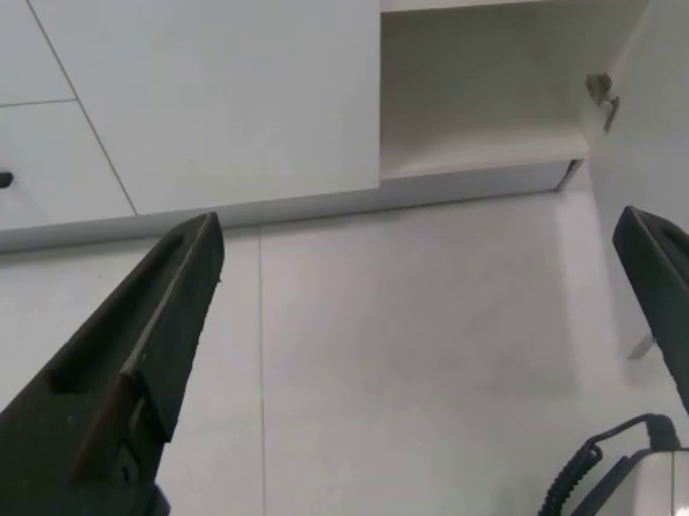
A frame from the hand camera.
Depth of pixel <251, 170> from the viewer? Use a full sentence. Relative to the camera, pixel <251, 170> sits at a depth of 839 mm.
Can you tell how far pixel <26, 124> is from the camera? Use a full sentence. Pixel <26, 124> lies at roughly 734 mm from the camera.
Need to know if pixel <253, 485> is further from the camera than pixel <334, 165>. Write 1 for yes and 0 for no. 0
